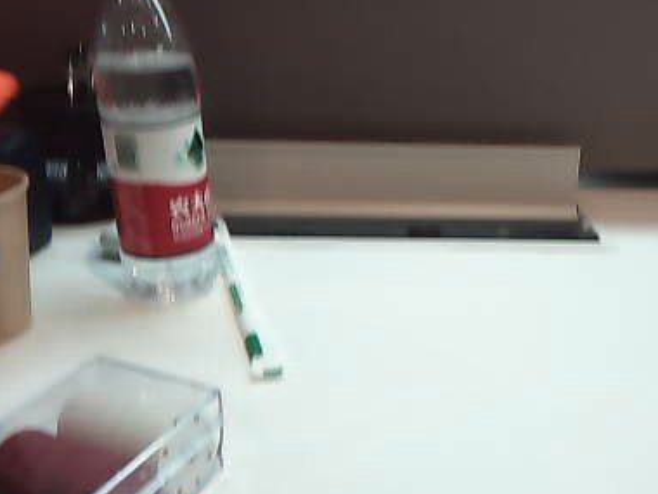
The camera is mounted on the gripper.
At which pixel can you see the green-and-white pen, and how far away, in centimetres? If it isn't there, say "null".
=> (248,311), 53 cm
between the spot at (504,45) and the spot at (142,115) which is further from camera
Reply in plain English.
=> Looks like the spot at (504,45).
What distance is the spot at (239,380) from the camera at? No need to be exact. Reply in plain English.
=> It's roughly 47 cm from the lens.
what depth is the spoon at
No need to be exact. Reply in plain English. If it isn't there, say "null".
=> null
